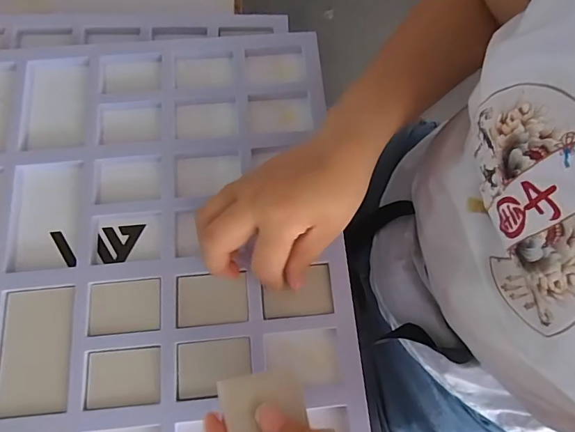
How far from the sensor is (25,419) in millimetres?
285

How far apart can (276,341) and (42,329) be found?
0.177 meters

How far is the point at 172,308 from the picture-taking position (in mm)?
310

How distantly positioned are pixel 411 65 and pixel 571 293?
223 mm

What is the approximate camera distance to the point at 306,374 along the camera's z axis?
0.968 ft

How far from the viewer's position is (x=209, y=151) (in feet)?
1.139

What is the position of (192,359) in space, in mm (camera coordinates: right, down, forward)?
(-69, 105, 297)

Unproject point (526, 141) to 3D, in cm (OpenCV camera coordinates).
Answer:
(12.2, -3.8, 20.8)

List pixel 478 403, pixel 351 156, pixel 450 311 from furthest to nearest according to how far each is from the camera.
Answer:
pixel 478 403 > pixel 450 311 > pixel 351 156

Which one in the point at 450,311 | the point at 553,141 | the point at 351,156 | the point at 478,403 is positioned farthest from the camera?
the point at 478,403

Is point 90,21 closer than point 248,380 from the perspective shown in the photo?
No

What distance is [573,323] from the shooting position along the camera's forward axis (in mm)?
197

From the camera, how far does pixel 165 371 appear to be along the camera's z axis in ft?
0.964

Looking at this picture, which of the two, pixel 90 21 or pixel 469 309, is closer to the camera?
pixel 469 309

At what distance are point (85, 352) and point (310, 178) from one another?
0.206 meters

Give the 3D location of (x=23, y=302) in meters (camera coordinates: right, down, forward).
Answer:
(-0.202, 0.066, 0.311)

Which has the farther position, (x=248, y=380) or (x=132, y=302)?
(x=132, y=302)

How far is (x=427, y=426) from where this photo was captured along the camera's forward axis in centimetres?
39.2

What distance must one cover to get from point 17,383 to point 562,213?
1.207ft

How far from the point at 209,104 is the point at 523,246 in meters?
0.276

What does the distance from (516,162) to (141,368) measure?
0.911ft

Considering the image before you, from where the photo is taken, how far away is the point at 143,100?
0.362 metres

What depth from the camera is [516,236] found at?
0.232 m
